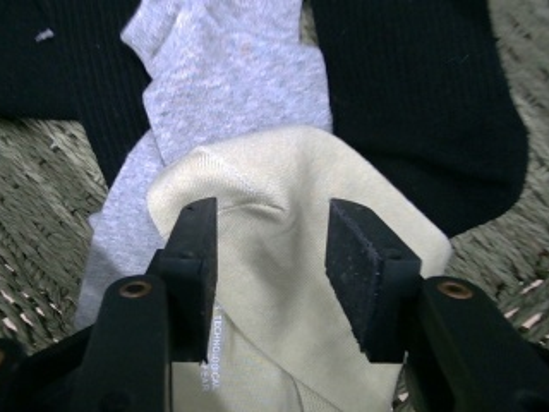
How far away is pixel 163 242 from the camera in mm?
140

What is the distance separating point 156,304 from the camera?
0.207 feet

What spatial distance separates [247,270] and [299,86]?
77 millimetres

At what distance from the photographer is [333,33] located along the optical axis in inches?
6.24

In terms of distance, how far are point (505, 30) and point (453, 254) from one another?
10.0 cm

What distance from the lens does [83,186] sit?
0.532 feet

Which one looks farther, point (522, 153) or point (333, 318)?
point (522, 153)

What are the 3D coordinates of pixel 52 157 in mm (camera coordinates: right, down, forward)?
(-101, -22, 160)

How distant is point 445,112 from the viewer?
16.1 centimetres

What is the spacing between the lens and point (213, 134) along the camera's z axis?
0.455 ft

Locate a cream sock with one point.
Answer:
(268, 225)

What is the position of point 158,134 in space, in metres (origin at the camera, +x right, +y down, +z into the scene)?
(-0.043, -0.026, 0.133)

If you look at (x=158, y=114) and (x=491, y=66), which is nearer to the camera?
(x=158, y=114)

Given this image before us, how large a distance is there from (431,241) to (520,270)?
59 mm

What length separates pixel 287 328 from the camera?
5.85 inches

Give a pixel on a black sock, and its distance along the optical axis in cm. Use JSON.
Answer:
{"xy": [412, 95], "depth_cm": 16.0}

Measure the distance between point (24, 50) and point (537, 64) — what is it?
0.22 metres

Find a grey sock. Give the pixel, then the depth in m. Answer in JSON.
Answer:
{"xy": [222, 71], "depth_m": 0.142}

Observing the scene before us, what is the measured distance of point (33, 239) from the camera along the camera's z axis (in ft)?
0.53

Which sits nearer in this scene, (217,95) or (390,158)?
(217,95)
